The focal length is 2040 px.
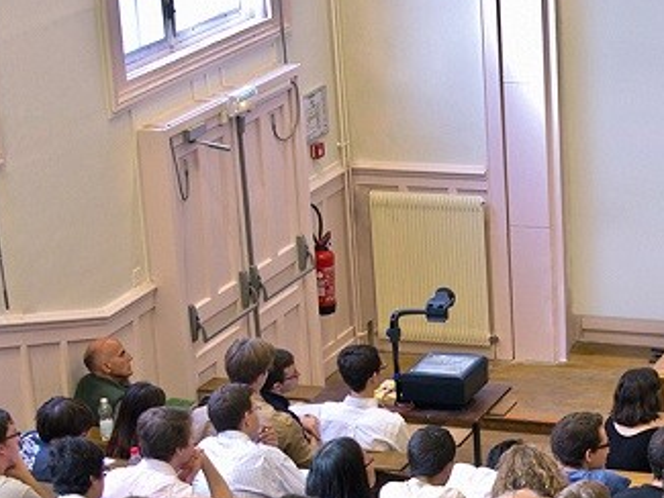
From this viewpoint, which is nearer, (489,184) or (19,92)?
(19,92)

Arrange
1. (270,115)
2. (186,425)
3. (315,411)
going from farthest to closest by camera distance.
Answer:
(270,115)
(315,411)
(186,425)

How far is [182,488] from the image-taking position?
679cm

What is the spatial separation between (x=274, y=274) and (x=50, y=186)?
196cm

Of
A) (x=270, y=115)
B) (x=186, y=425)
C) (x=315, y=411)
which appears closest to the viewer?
(x=186, y=425)

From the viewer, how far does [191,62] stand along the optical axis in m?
10.1

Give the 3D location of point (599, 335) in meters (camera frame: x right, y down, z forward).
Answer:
(1.54, 0.50, 11.72)

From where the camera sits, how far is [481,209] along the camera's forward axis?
11.5 m

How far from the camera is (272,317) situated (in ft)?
35.5

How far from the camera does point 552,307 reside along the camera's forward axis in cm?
1148

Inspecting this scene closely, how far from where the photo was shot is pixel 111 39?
9419 mm

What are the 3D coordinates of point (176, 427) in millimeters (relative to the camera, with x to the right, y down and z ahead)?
(-513, 595, 6857)

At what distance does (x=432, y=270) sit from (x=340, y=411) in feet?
11.2

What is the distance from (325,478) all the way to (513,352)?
5337 mm

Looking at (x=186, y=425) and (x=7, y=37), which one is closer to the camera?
(x=186, y=425)

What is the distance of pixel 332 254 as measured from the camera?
11257 mm

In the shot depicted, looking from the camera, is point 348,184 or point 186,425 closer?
point 186,425

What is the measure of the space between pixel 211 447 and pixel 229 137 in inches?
123

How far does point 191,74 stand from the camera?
399 inches

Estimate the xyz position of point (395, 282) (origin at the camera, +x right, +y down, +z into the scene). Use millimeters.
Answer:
(364, 194, 11789)

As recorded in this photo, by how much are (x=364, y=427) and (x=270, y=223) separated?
2725 millimetres

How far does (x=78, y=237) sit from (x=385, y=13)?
9.32ft

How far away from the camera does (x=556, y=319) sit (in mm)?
11495
